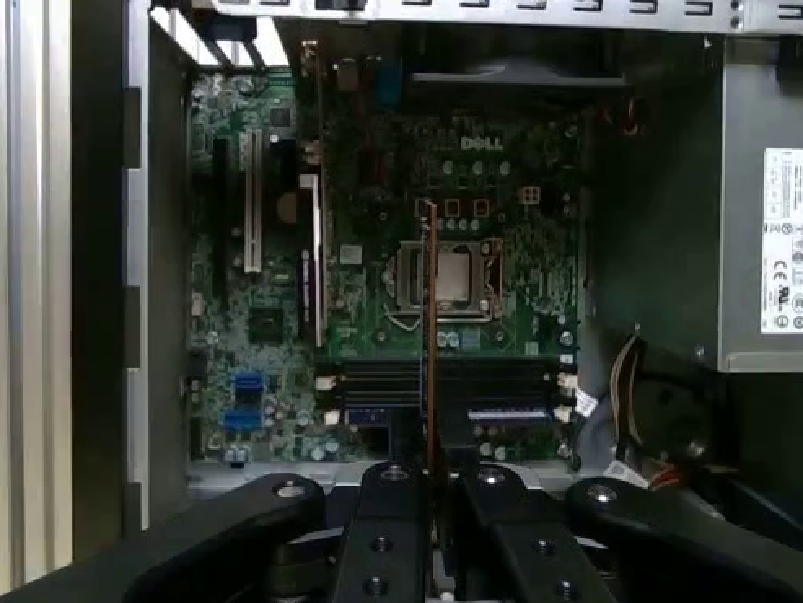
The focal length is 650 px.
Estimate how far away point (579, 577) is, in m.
0.081
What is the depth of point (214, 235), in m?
0.396
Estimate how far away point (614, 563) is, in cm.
10.2
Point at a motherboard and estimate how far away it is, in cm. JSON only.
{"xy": [315, 181], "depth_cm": 33.4}
